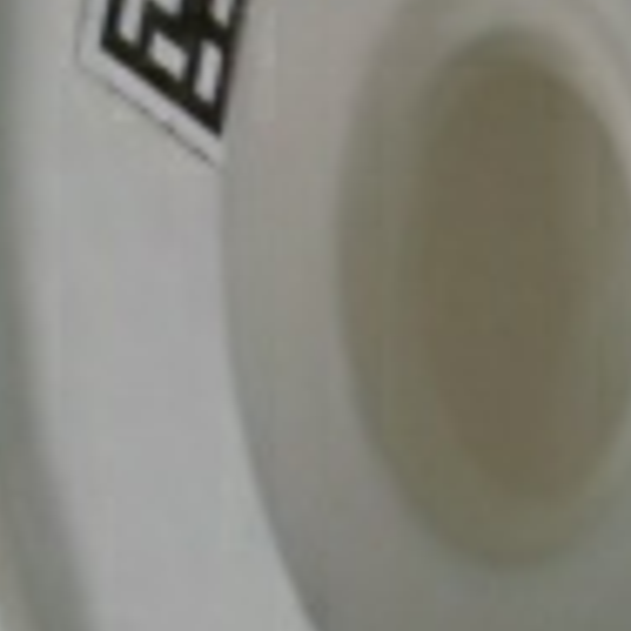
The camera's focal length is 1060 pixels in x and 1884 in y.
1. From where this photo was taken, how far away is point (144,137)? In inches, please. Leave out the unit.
7.2
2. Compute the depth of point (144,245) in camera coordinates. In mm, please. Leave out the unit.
187
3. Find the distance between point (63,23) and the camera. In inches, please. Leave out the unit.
7.2
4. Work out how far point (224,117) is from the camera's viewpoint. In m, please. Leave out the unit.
0.183
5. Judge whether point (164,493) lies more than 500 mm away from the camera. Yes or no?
no
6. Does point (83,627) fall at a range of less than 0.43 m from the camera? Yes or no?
yes
